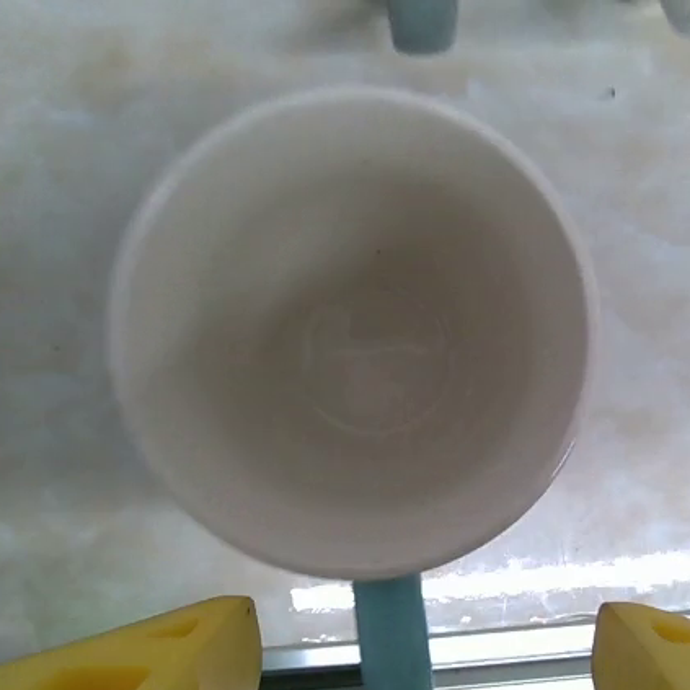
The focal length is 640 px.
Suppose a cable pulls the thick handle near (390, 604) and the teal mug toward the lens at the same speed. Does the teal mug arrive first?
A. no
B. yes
A
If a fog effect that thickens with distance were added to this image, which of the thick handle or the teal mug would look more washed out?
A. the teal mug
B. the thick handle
A
